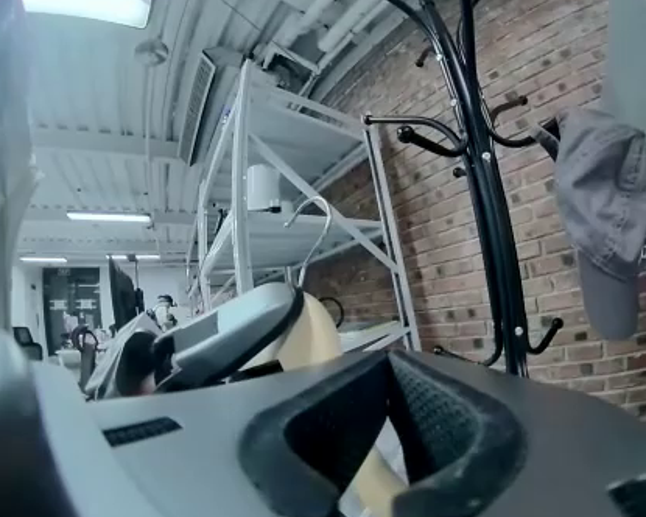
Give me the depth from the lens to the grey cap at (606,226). 4.6 inches.
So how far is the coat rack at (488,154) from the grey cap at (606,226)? Around 7.0 inches.
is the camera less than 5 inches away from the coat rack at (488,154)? no
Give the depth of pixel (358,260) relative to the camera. Looks like 48.6 inches.
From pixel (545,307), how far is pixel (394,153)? Best guess: 34.9 inches.
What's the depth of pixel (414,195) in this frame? Looks like 35.9 inches.
